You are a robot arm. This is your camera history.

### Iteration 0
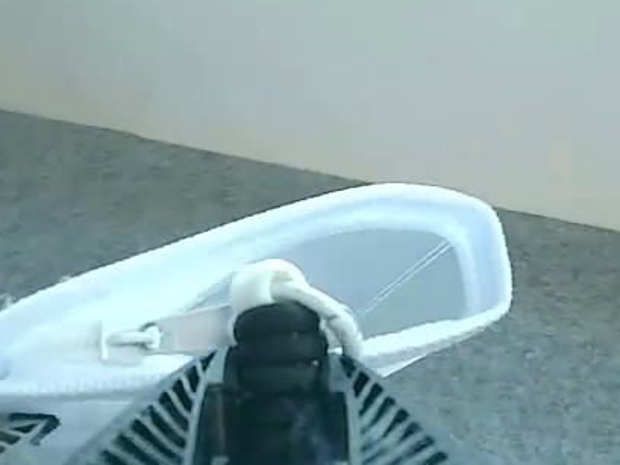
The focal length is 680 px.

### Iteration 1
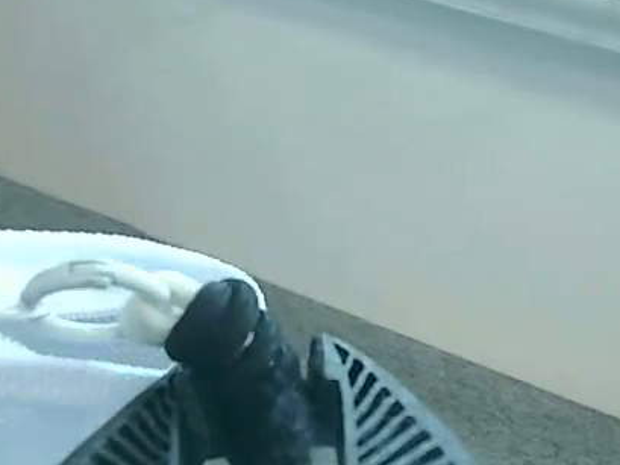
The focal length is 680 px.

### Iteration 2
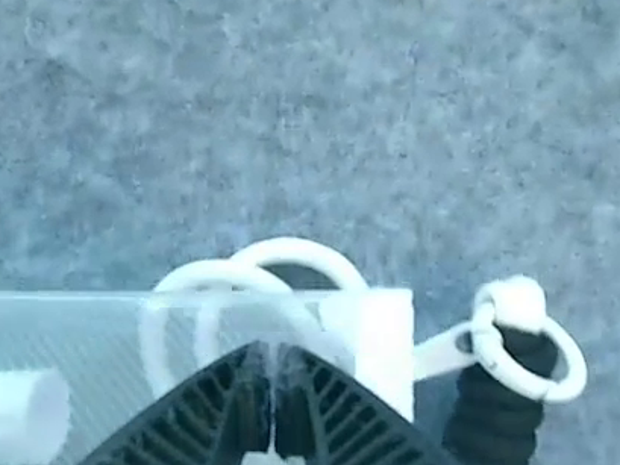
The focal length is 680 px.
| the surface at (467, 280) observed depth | 5.8in |
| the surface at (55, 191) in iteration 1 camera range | 22.8in |
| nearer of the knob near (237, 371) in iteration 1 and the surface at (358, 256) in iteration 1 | the knob near (237, 371) in iteration 1 |
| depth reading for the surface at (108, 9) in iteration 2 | 7.0in |
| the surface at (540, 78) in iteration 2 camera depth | 6.2in |
